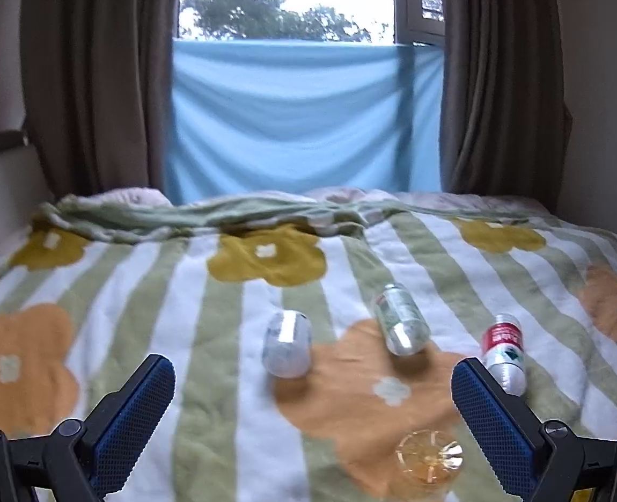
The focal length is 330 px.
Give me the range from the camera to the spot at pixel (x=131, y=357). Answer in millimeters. Approximately 409 mm.
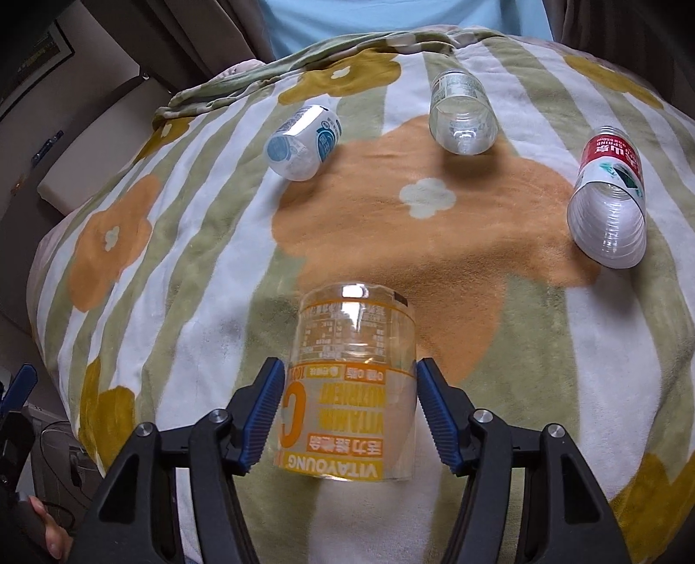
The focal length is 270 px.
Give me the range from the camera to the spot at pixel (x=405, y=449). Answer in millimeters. Approximately 88 mm.
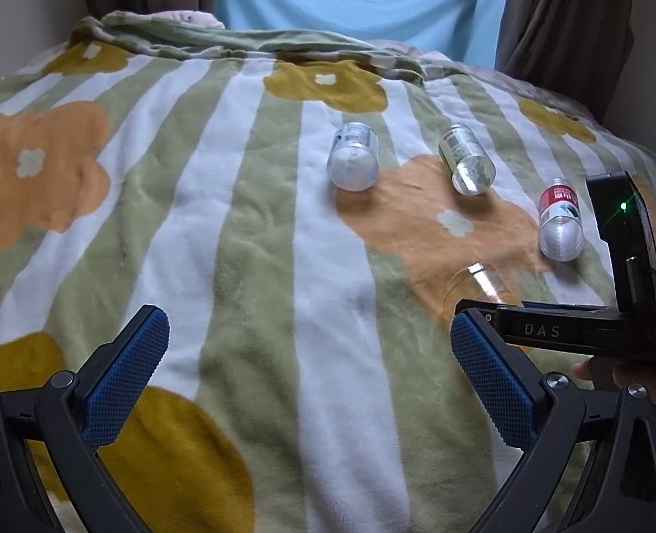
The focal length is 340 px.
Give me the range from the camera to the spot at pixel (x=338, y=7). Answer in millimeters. Approximately 920 mm.
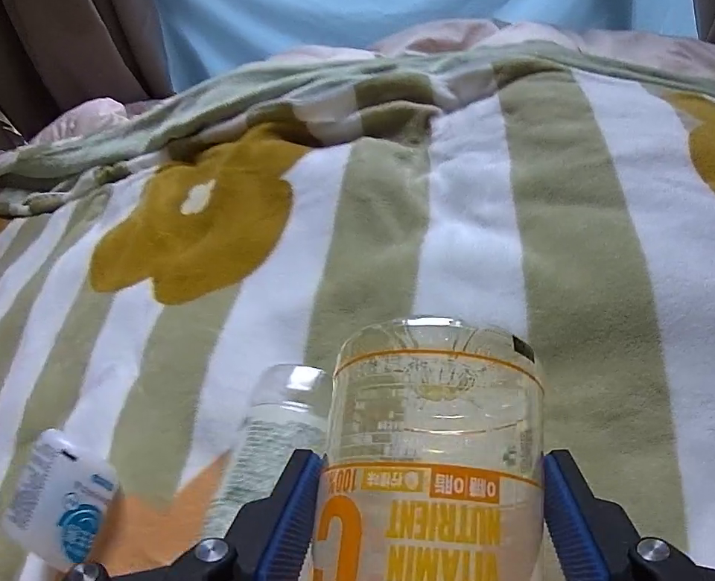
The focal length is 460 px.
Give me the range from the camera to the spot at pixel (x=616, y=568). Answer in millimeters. Approximately 61 mm.
